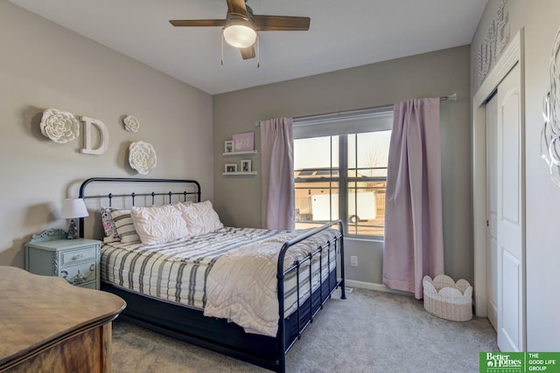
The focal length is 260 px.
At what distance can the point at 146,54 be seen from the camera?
2.89 m

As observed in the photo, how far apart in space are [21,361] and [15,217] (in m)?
2.07

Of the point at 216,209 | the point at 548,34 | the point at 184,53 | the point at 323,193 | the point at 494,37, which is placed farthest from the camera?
the point at 216,209

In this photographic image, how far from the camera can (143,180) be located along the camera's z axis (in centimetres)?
307

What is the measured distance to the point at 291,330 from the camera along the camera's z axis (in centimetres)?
182

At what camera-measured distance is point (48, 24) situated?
2.29 m

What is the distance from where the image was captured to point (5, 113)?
6.73 ft

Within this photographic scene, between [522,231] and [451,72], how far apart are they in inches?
77.7

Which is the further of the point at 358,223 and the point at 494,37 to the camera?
the point at 358,223

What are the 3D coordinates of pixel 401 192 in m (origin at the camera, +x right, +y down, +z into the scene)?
(1.31, 0.07, 2.85)

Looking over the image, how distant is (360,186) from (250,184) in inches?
60.5

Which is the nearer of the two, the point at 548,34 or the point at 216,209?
the point at 548,34

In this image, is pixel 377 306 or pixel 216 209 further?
pixel 216 209

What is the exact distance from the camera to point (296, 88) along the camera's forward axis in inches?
138

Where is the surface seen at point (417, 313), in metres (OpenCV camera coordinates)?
(1.33, 1.22, 2.54)

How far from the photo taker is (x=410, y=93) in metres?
2.92

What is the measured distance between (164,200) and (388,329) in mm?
2842

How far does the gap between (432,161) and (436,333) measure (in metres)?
1.60

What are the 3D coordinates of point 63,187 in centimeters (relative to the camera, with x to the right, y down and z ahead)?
(-196, 1, 239)

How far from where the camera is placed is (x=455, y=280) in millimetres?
2738

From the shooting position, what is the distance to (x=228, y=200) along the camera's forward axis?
13.1ft

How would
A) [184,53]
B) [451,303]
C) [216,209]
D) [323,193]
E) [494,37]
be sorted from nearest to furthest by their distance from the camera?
[494,37] < [451,303] < [184,53] < [323,193] < [216,209]

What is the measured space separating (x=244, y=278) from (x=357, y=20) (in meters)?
2.32
